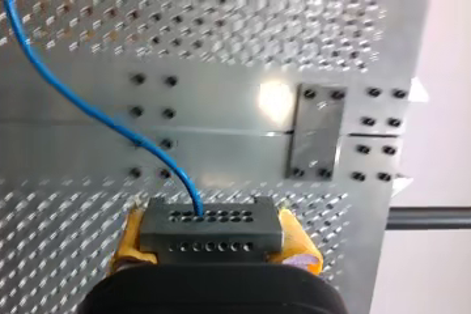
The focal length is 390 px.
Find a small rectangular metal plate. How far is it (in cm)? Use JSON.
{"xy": [317, 131], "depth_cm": 40.7}
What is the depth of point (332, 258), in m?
0.453
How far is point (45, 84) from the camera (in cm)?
36.1
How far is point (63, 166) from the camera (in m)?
0.381
